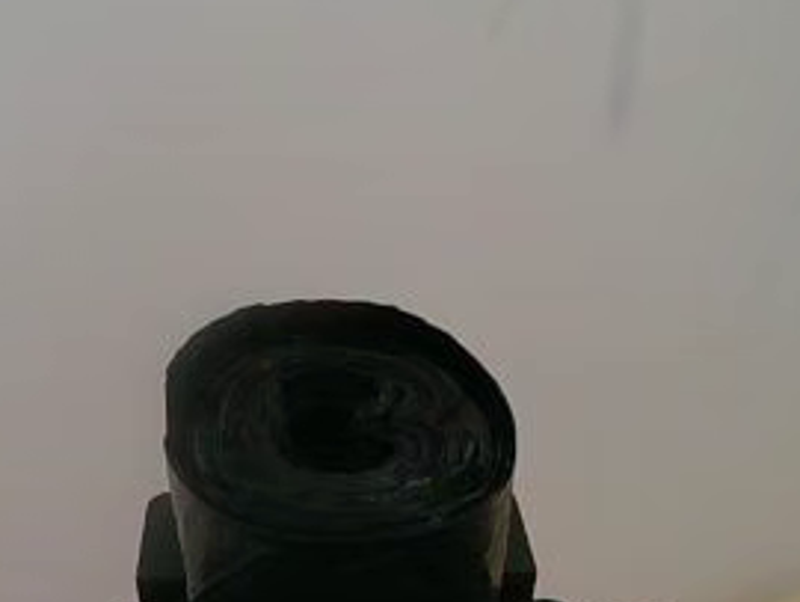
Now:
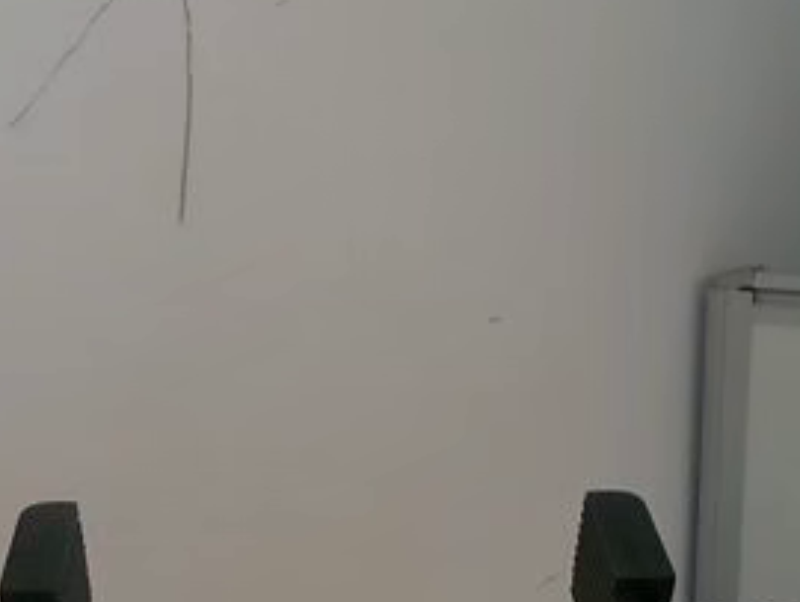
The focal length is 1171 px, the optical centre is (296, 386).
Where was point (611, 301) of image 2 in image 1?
out of view
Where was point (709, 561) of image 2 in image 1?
out of view
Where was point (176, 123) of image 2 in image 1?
[622, 35]
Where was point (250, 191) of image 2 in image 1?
[682, 102]
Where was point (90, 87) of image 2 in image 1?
[551, 0]
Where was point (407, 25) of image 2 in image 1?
out of view
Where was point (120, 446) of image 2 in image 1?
[550, 339]
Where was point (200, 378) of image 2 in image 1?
[624, 280]
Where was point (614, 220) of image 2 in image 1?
out of view
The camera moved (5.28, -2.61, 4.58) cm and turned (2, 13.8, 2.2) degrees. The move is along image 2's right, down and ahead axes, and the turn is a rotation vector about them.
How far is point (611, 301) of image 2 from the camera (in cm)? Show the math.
Match in image 1: out of view, so can't triangulate
Depth ≈ 66.0 cm
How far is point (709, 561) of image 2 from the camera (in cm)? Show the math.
Match in image 1: out of view, so can't triangulate
Depth ≈ 77.4 cm
